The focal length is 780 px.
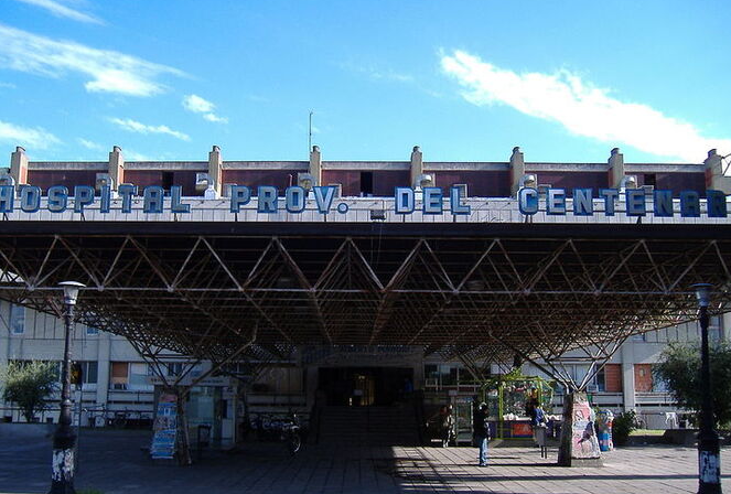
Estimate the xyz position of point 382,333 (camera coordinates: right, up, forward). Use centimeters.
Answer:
(86, -453, 4097)

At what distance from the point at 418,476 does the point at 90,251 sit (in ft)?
40.0

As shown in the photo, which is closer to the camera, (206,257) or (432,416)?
(206,257)

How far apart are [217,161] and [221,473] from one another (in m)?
33.8

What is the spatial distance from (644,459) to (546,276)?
10.2 m

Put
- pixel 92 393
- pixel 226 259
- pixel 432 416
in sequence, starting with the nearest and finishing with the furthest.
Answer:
pixel 226 259 < pixel 432 416 < pixel 92 393

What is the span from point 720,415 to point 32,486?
110ft

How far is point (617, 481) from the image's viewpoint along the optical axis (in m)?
23.1

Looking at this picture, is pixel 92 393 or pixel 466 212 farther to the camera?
pixel 92 393

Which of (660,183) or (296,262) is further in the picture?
(660,183)

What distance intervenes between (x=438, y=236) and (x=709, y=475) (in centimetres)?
840

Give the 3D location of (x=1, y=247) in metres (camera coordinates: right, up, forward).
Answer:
(-10.20, -0.02, 21.77)

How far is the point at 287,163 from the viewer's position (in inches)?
2241

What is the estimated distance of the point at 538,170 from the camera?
189 ft

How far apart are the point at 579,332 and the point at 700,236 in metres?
14.4

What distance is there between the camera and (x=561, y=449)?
89.6 ft

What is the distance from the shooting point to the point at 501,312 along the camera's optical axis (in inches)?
1191

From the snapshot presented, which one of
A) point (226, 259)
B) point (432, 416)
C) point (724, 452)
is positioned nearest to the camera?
point (226, 259)

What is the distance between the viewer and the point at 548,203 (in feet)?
73.8

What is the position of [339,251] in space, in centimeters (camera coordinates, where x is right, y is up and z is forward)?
(-71, -13, 2080)

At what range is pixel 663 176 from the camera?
2324 inches

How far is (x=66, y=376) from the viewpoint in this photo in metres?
17.3

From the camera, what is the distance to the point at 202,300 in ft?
82.4
